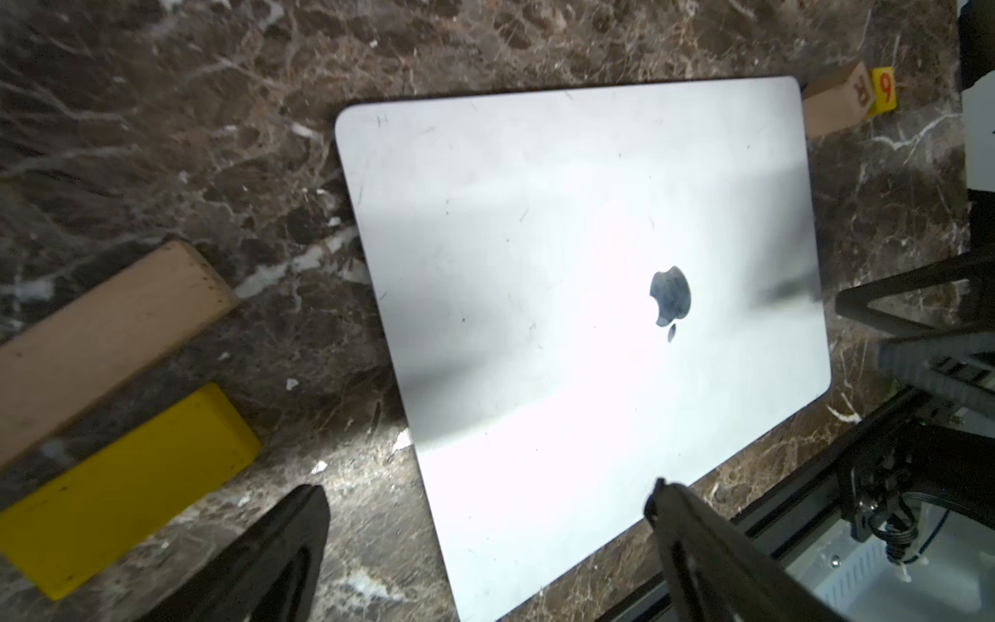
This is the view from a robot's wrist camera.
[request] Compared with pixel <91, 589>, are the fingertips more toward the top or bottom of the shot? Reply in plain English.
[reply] The fingertips are nearer the top of the shot than pixel <91, 589>.
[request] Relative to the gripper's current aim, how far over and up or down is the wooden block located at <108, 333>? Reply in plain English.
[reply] Pointing the fingers straight at the wooden block located at <108, 333> calls for a shift of 0.12 m to the left and 0.03 m up.
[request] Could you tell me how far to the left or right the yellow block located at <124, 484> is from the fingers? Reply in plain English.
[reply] The horizontal offset in the image from the tool tip to the yellow block located at <124, 484> is 0.11 m to the left.
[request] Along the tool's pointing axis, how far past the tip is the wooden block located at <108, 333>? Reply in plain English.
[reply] The wooden block located at <108, 333> lies ahead of the gripper tips, along the gripper axis, by 0.03 m.
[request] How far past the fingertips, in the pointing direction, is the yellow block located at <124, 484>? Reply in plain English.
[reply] Measured along the approach axis, the fingertips are short of the yellow block located at <124, 484> by 0.01 m.
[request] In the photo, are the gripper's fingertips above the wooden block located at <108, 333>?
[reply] No.
